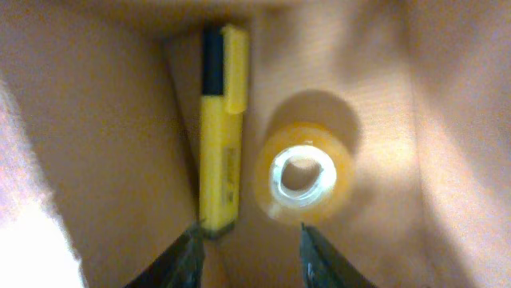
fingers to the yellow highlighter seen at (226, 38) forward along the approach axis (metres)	0.073
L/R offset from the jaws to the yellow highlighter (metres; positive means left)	+0.014
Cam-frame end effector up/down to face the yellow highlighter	up
